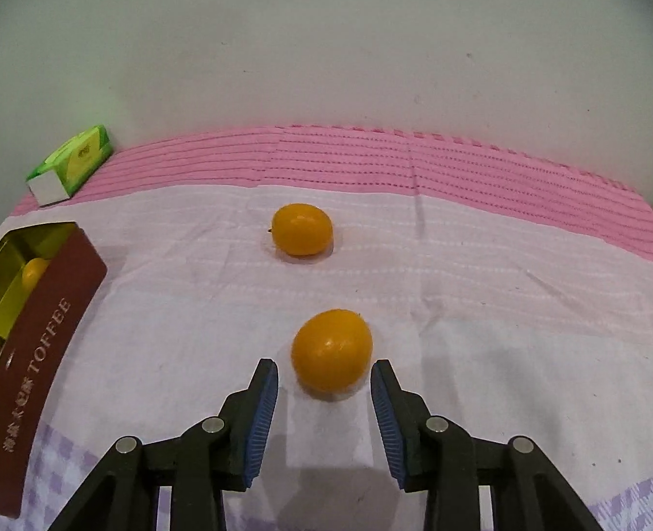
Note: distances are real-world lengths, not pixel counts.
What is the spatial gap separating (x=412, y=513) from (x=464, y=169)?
31.1 cm

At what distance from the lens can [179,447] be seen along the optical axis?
0.196 feet

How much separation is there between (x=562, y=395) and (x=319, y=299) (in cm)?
16.4

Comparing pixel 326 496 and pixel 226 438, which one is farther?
pixel 326 496

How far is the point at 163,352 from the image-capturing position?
153 mm

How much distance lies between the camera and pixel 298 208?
0.19 m

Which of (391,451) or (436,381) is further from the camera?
(436,381)

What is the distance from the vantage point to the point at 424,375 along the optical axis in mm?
142

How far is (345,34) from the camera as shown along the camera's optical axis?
270mm

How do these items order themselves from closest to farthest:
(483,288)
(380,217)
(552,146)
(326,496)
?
1. (326,496)
2. (483,288)
3. (380,217)
4. (552,146)

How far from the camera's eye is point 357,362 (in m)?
0.13

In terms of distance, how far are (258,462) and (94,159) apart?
0.50 metres

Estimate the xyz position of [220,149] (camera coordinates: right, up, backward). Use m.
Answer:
(-0.129, 0.145, -0.333)

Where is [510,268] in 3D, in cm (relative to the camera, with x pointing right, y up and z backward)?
(13.5, 0.1, -19.2)

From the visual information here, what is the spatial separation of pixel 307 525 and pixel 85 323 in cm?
19.9

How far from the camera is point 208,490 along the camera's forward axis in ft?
0.16

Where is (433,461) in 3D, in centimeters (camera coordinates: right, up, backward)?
(2.9, -5.1, -6.3)

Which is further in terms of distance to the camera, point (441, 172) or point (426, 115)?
point (426, 115)

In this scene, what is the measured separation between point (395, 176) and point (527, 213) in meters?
0.14

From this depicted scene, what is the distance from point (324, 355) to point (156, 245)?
177 millimetres

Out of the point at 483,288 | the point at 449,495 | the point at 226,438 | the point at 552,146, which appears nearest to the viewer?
the point at 449,495

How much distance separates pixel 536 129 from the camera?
300 mm

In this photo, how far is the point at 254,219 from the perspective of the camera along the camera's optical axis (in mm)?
233
